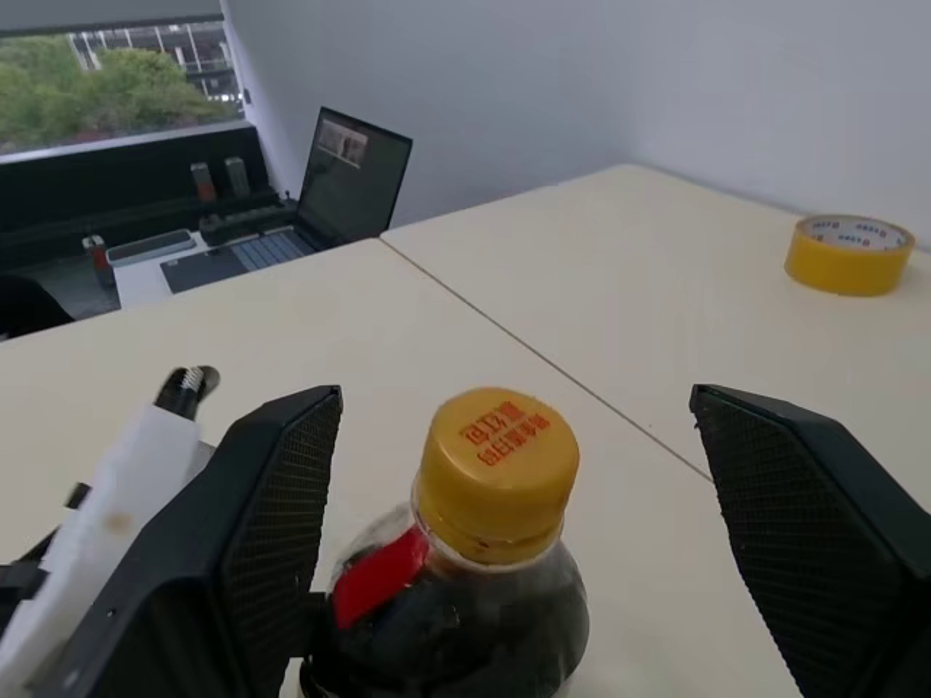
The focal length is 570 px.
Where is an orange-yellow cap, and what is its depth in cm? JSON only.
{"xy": [499, 464], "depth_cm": 9.8}
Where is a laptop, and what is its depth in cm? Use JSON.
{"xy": [357, 163], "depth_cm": 89.3}
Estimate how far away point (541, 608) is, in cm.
11.7
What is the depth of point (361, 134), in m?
0.886
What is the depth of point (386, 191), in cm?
85.7
